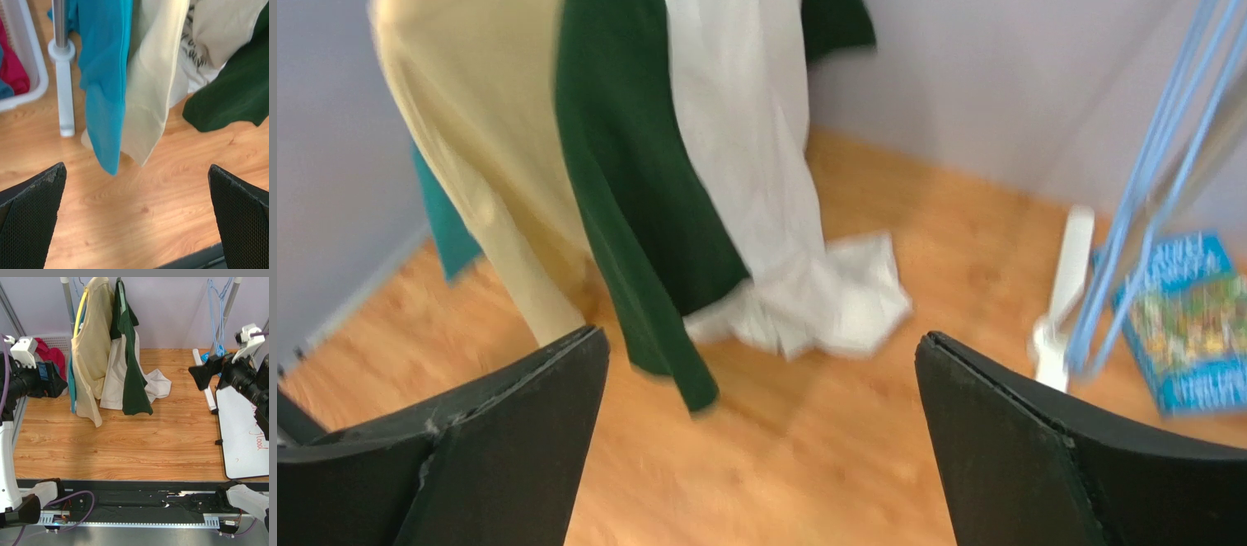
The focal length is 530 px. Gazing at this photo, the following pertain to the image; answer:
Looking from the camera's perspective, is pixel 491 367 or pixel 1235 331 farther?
pixel 491 367

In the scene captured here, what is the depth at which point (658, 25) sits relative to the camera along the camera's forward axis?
12.84 inches

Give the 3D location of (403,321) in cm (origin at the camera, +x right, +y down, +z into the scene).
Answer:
(-50.5, 6.9, 73.9)

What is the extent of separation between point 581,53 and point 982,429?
29.2 cm

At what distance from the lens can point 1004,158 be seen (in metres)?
0.682

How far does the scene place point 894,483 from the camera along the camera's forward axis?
0.543 meters

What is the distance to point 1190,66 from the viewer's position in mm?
489

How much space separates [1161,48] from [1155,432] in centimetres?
57.0

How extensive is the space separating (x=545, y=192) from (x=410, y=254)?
40.0 cm

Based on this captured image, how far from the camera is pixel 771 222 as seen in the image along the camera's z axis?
1.507ft

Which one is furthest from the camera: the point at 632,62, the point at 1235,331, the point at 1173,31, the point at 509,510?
the point at 1235,331

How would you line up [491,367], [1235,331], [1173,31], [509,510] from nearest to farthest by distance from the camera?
[509,510], [1173,31], [1235,331], [491,367]

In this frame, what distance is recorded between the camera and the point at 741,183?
419 mm

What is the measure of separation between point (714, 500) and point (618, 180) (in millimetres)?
364

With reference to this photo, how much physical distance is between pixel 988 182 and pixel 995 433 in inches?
27.70

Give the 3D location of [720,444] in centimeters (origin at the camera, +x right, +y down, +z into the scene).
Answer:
(-4.6, 19.1, 58.9)

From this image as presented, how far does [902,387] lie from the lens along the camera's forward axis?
598mm

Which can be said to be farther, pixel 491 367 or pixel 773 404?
pixel 491 367

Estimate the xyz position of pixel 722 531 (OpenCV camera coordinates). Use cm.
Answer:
(-3.9, 26.4, 53.8)

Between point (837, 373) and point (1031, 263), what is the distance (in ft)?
0.943

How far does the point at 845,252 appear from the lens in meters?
0.682

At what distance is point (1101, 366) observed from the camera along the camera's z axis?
1.858 ft

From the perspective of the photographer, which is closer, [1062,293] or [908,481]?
[908,481]
